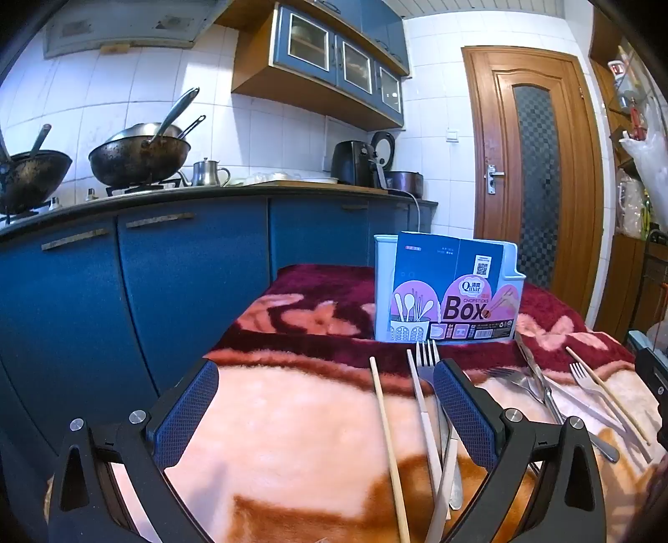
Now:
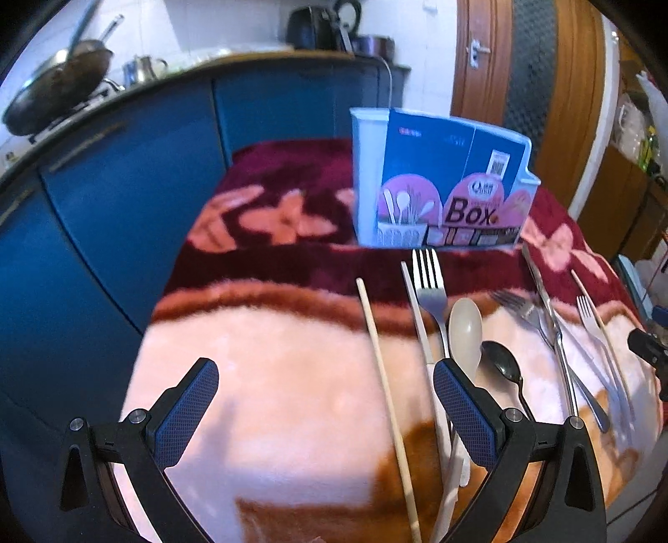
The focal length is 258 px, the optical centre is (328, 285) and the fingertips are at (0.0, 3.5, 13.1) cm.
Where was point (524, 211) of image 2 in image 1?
[514, 306]
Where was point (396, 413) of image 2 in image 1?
[393, 446]
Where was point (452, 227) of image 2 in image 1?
[450, 323]
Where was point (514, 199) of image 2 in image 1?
[502, 294]
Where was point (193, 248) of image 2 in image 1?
[241, 328]
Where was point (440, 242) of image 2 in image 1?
[441, 337]
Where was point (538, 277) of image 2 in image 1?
[529, 356]
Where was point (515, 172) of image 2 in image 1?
[498, 270]
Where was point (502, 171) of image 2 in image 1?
[486, 271]
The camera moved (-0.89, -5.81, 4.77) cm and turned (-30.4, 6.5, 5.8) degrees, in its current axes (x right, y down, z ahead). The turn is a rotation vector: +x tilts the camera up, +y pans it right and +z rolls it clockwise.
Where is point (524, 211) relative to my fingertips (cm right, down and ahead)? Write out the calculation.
In image 1: (514, 306)
Lens distortion: too large to triangulate
Depth ~ 19.6 cm
Right of the camera ~ 19.7 cm
Down from the camera ~ -7.4 cm
Offset = (right, down, depth) - fingertips = (19.7, -7.4, 19.6) - (0.0, 3.5, 13.1) = (19.7, -10.9, 6.5) cm
Between the fingers? no
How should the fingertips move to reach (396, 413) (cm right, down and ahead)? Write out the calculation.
In image 1: (393, 446)
Lens distortion: too large to triangulate
Depth ~ 13.1 cm
Right of the camera ~ 3.9 cm
Down from the camera ~ 7.3 cm
Offset = (right, down, depth) - fingertips = (3.9, 7.3, 13.1) - (0.0, 3.5, 13.1) = (3.9, 3.8, 0.0) cm
Between the fingers? no
